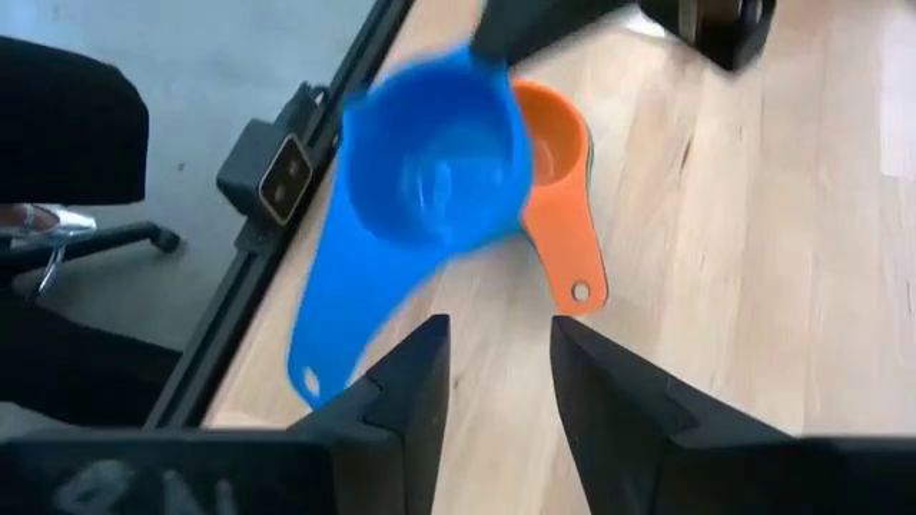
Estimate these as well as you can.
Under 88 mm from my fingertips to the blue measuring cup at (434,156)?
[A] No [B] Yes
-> [B] Yes
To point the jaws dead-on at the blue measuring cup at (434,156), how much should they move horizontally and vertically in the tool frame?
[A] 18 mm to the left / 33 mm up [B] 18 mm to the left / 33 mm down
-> [A] 18 mm to the left / 33 mm up
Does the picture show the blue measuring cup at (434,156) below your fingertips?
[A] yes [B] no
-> [B] no
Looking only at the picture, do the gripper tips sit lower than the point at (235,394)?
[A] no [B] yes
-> [A] no
